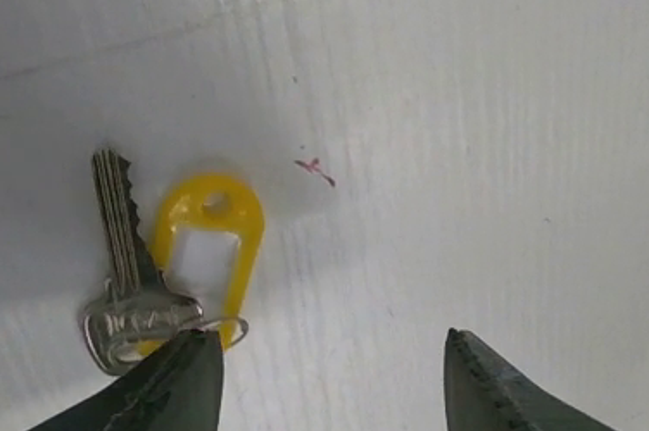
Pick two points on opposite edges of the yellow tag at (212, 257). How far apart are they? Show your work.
Real size ≈ 2.3 cm
Edge pixels: (152, 243), (253, 267)
Apparent size = √((253 - 152)² + (267 - 243)²) = 104 px
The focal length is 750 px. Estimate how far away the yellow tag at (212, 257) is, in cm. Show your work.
Distance = focal length × real size / apparent size = 750 × 2.3 / 104 = 16.6 cm
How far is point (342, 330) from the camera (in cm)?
19.2
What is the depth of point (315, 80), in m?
0.154
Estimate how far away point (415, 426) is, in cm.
22.4
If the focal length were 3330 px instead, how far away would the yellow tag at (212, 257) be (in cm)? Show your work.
Distance = focal length × real size / apparent size = 3330 × 2.3 / 104 = 73.6 cm
